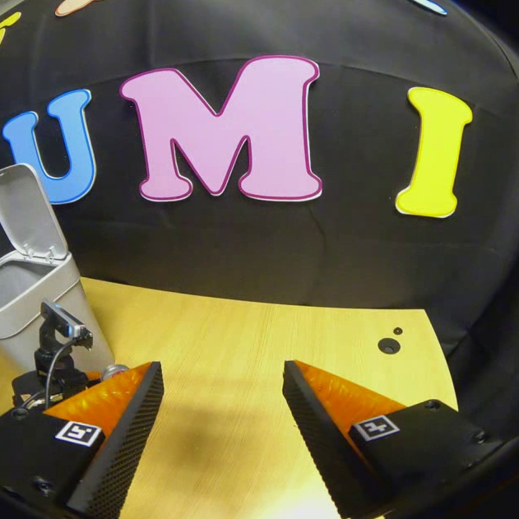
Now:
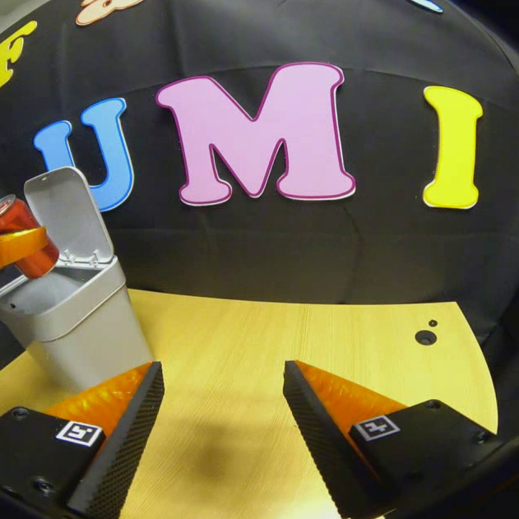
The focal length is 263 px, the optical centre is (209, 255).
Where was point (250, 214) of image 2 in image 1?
[211, 212]
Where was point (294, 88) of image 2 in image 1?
[263, 82]
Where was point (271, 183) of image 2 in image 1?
[232, 182]
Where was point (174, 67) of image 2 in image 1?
[142, 58]
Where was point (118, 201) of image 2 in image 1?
[80, 194]
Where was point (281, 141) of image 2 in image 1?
[245, 138]
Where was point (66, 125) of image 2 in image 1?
[33, 116]
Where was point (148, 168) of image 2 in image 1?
[110, 161]
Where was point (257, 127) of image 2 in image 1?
[221, 123]
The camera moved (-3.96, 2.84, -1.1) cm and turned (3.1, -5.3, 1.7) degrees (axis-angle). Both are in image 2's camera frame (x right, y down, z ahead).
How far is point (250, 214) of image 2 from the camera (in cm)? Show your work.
Same point in image 1: (211, 212)
Lens distortion: too large to triangulate
Estimated depth ≈ 58.4 cm
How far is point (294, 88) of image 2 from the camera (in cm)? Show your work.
Same point in image 1: (263, 82)
Lens distortion: too large to triangulate
Estimated depth ≈ 39.7 cm
